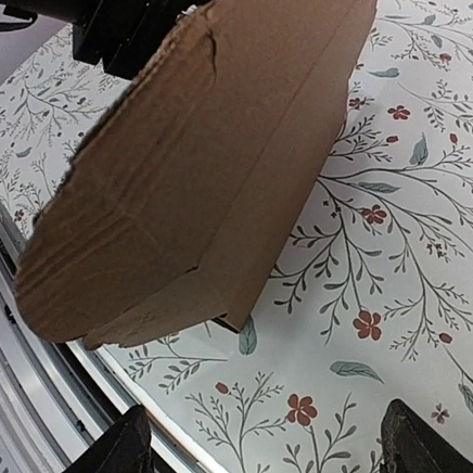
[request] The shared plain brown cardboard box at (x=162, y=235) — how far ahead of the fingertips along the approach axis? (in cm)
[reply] approximately 0.7 centimetres
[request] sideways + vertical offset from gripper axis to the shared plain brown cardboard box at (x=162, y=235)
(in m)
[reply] left by 0.022 metres, up by 0.054 metres
